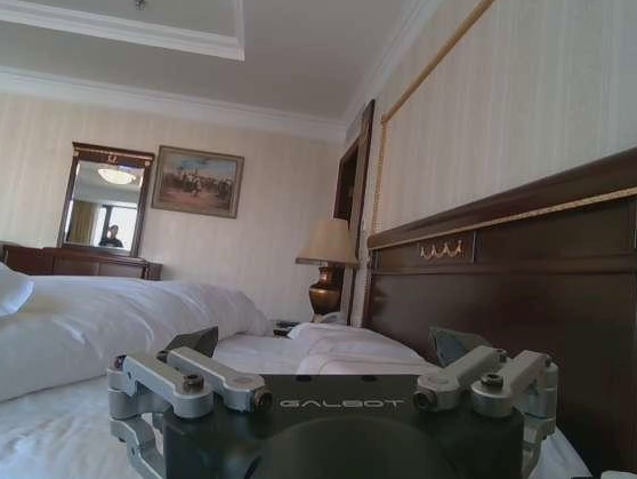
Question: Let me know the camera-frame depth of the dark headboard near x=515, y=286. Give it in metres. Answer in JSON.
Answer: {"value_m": 1.14}

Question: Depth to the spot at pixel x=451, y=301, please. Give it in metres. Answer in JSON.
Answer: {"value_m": 1.48}

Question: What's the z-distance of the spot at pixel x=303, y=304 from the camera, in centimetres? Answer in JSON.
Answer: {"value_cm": 412}

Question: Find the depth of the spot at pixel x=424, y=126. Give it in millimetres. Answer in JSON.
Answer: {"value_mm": 2079}

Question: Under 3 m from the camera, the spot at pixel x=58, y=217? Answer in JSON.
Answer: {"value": false}

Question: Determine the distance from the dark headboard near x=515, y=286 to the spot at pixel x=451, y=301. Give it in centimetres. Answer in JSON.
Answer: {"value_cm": 36}

